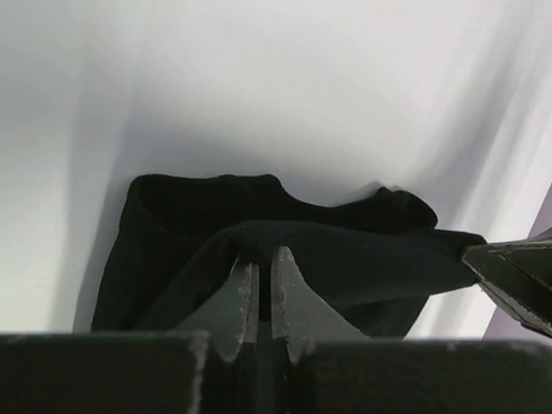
Camera distance of pixel (x=91, y=41) (centimetres)? 14.6 cm.
Camera distance of pixel (x=107, y=306) (centimetres)? 18.8 cm.
Camera distance of pixel (x=481, y=105) (centimetres)? 37.7 cm.
